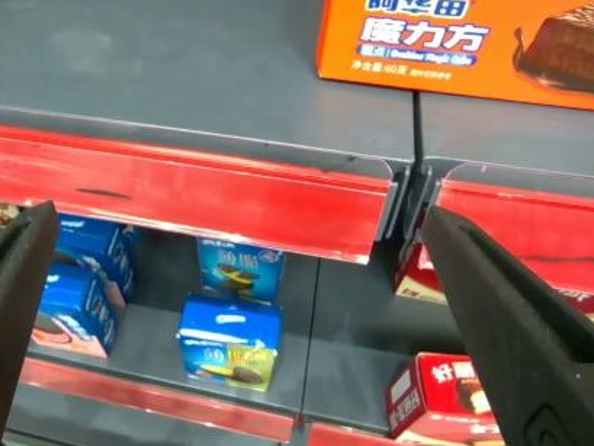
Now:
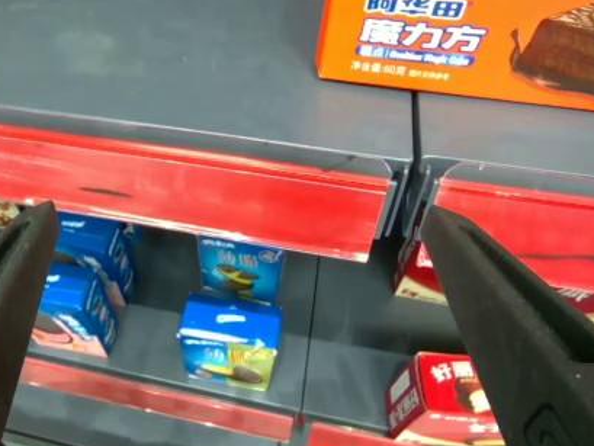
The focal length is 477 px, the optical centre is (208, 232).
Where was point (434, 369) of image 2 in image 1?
[435, 370]
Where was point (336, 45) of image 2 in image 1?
[336, 44]
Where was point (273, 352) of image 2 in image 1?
[273, 352]
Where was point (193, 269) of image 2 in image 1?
[193, 269]
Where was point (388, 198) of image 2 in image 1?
[389, 199]
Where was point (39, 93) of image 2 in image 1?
[37, 93]
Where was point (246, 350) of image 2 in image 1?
[246, 351]
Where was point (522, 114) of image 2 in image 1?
[525, 114]
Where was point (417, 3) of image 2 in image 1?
[419, 2]
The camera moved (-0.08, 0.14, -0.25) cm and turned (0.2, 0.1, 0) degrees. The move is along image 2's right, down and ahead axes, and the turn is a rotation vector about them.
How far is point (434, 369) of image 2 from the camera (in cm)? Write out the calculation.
Same point in image 1: (435, 370)
Lens distortion: small
With the camera's turn undone = (435, 370) rotated by (-0.2, -0.1, 0) degrees = (434, 372)
Disparity in y = 372 - 369 = 3 px, too small to triangulate
Estimated depth ≈ 46.0 cm
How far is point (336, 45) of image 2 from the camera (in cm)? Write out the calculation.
Same point in image 1: (336, 44)
Lens distortion: small
With the camera's turn undone = (336, 44) rotated by (-0.2, -0.1, 0) degrees = (335, 46)
Disparity in x = 335 - 336 = -1 px, too small to triangulate
Estimated depth ≈ 21.2 cm
